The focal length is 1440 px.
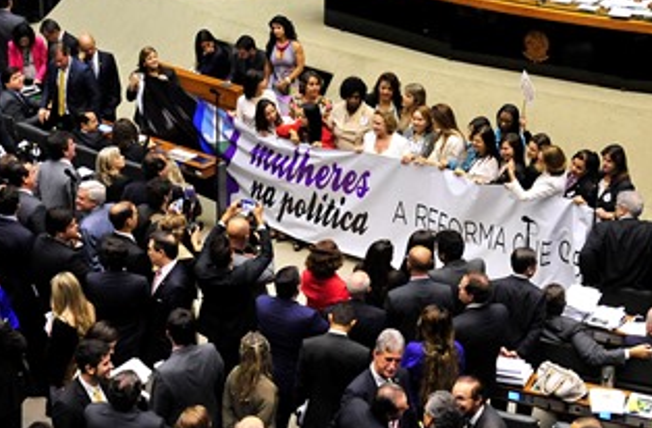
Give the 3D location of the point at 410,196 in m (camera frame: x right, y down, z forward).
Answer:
(0.72, -0.15, 12.29)

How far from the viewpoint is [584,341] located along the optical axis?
9472 millimetres

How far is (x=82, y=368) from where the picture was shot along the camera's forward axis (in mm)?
7658

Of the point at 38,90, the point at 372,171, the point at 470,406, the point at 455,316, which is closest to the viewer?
the point at 470,406

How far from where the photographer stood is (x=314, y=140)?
42.9 feet

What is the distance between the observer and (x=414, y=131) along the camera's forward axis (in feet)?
40.7

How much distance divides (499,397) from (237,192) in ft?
15.4

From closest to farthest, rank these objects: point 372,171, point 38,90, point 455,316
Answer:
point 455,316
point 372,171
point 38,90

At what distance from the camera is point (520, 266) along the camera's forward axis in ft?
30.5

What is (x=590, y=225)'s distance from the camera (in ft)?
37.1

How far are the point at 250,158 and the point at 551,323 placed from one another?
14.1ft

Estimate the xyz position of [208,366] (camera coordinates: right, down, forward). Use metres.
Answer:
(-0.66, 0.86, 8.11)

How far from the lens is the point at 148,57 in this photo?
44.9ft

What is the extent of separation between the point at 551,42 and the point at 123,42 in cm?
598

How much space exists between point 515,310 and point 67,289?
290 cm

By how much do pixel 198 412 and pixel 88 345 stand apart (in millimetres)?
954

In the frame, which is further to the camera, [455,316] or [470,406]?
[455,316]

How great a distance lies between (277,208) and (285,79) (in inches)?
71.2

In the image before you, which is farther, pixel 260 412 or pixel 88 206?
pixel 88 206

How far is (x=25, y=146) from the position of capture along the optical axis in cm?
1292

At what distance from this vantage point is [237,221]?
927 cm

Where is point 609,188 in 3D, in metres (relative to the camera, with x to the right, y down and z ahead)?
(2.23, -0.20, 11.33)

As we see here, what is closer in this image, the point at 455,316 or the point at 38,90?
the point at 455,316
